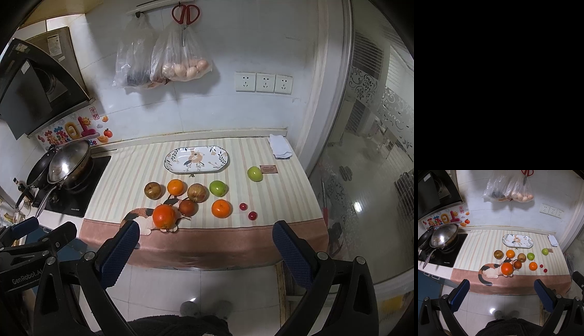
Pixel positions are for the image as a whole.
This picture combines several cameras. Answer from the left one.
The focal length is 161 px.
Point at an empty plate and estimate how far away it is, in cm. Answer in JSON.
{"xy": [169, 160], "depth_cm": 69.9}
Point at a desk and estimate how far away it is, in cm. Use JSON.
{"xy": [129, 186], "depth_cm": 64.4}
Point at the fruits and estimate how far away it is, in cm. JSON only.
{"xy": [176, 187], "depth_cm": 57.0}
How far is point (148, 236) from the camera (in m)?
0.490
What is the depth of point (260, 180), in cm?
59.1
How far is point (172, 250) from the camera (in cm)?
45.6
